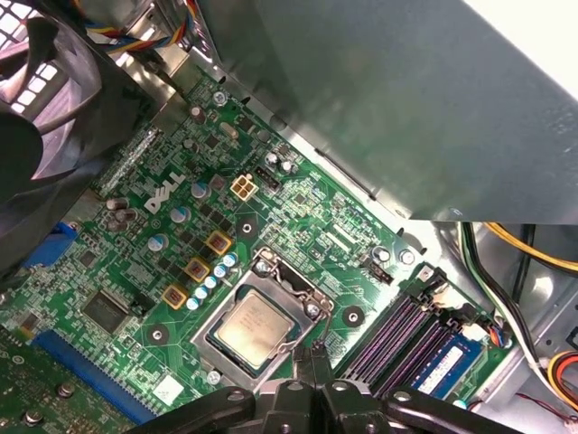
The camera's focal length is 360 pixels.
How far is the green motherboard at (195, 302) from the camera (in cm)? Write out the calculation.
Real size ≈ 15.9 cm
Edges: (125, 389), (311, 162)
Size in the image = √((311 − 125)² + (389 − 162)²) = 293 px
Distance = focal length × real size / size in the image = 360 × 15.9 / 293 = 19.5 cm
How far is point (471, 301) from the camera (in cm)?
19.7
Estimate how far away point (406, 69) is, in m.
0.08
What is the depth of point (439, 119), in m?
0.09
